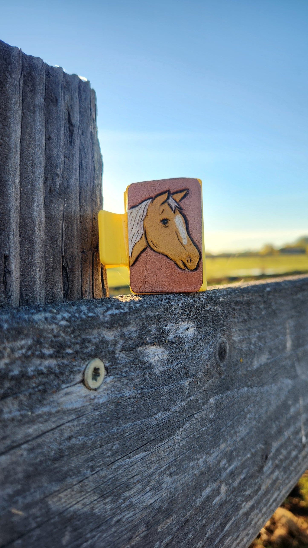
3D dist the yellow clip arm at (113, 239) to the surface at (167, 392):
60 mm
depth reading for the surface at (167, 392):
119 mm
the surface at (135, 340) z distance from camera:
110 mm
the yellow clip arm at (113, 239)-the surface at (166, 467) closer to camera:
the surface at (166, 467)
